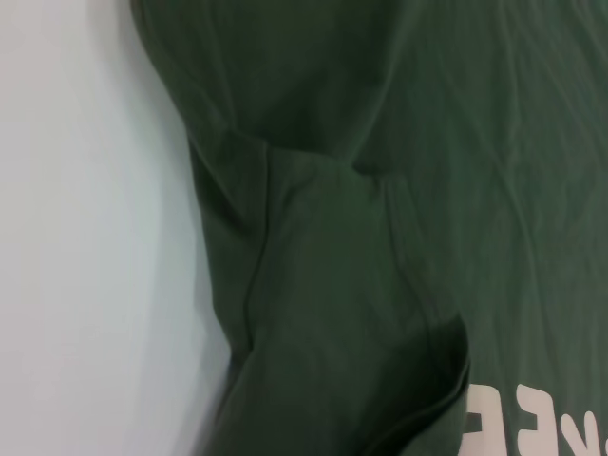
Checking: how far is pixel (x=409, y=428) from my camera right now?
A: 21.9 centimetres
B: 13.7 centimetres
A

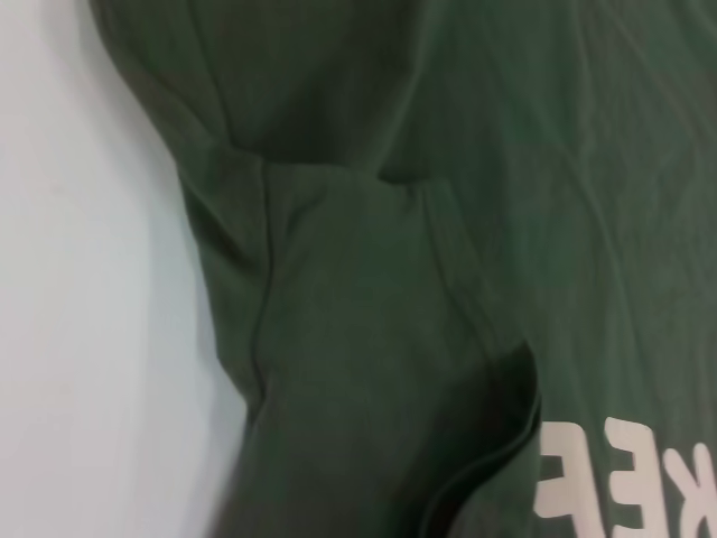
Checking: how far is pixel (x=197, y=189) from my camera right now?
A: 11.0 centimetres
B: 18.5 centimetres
B

